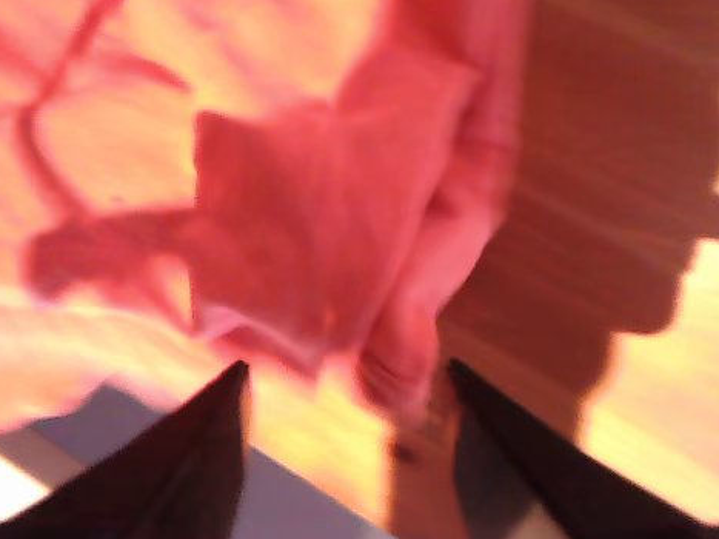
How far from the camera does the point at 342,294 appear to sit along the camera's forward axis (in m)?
0.189

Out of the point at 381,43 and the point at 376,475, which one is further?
the point at 376,475

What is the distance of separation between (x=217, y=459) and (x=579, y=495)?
0.168ft

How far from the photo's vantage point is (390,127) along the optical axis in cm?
17.8

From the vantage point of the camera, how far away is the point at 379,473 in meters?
0.242

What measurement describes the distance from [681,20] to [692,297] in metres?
0.069

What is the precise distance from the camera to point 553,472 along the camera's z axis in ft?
0.301

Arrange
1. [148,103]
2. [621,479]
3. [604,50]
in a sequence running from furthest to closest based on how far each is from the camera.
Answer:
[148,103], [604,50], [621,479]

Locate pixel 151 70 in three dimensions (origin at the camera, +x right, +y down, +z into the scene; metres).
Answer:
(-0.061, -0.058, 0.200)

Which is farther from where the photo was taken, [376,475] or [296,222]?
[376,475]

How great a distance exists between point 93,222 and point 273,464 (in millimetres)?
108

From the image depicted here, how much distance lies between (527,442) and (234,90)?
0.132 meters

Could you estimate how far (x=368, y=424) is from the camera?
0.235 metres

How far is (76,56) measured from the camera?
20.6cm

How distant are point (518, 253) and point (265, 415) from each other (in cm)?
10.8

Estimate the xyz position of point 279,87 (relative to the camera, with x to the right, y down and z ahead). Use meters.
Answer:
(-0.022, -0.050, 0.188)

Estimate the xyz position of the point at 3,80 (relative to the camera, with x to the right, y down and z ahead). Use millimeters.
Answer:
(-111, -59, 213)

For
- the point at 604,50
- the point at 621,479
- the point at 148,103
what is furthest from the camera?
the point at 148,103

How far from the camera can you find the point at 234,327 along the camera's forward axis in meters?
0.198

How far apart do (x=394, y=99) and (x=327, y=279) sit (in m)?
0.051

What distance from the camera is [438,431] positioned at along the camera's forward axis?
22.8cm

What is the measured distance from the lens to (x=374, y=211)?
182 mm

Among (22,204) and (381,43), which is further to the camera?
(22,204)
